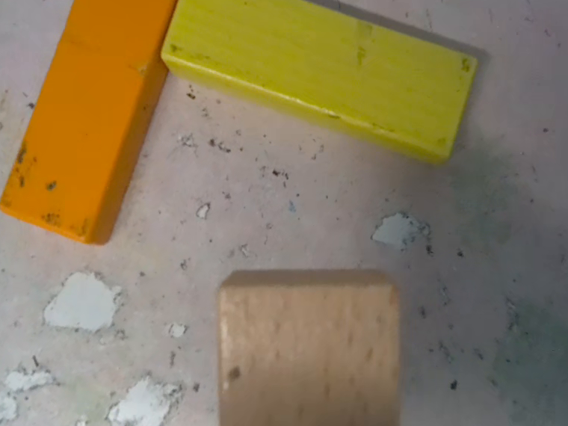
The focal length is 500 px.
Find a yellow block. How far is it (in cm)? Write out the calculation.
Position in the image: (369, 81)
Edge pixels: (174, 16), (462, 113)
Size in pixels = sqrt((462 - 174)**2 + (113 - 16)**2) = 304 px
Physical size ~ 8.9 cm
Depth = focal length * physical size / size in pixels = 500 * 8.9 / 304 = 14.6 cm
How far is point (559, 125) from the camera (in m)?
0.161
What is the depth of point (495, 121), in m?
0.161
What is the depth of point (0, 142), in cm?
16.3
